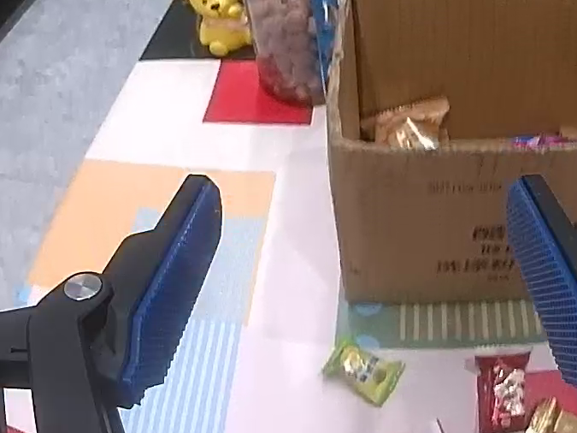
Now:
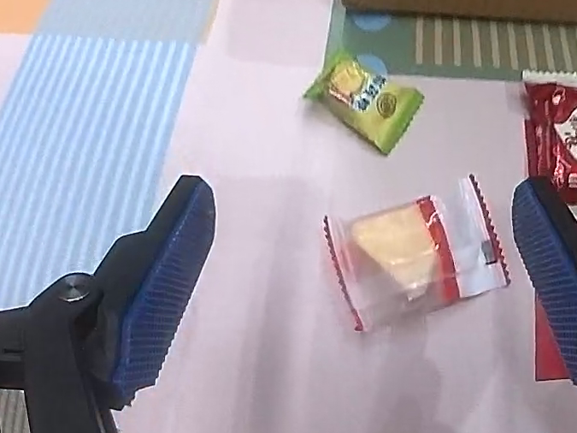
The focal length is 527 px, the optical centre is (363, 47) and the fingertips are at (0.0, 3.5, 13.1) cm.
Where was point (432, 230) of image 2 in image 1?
out of view
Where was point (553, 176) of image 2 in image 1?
[490, 420]
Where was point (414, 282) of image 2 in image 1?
out of view
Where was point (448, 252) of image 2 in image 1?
out of view
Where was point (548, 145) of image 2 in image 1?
[489, 400]
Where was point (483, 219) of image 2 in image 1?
out of view
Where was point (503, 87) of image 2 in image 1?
[462, 355]
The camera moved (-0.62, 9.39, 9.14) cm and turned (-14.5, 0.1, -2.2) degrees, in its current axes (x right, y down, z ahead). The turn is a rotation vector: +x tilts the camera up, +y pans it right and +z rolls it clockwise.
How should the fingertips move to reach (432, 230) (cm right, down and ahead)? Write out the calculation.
Match in image 1: out of view, so can't triangulate
Estimated depth ~ 16.9 cm
Right of the camera ~ 2.3 cm
Down from the camera ~ 6.1 cm
Offset = (right, down, depth) - fingertips = (2.3, 6.1, 16.9) - (0.0, 3.5, 13.1) = (2.3, 2.6, 3.8) cm
Between the fingers? no
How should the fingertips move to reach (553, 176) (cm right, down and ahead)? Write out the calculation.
Match in image 1: (490, 420)
Lens distortion: too large to triangulate
Estimated depth ~ 17.6 cm
Right of the camera ~ 6.8 cm
Down from the camera ~ 4.6 cm
Offset = (right, down, depth) - fingertips = (6.8, 4.6, 17.6) - (0.0, 3.5, 13.1) = (6.8, 1.1, 4.5) cm
Between the fingers? no
